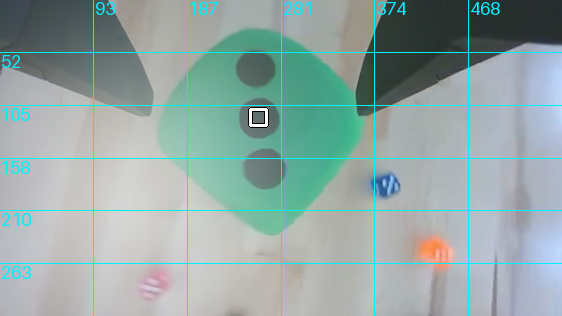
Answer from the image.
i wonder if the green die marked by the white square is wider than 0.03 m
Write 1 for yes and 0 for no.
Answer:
1
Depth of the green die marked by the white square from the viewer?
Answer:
~0.116 m.
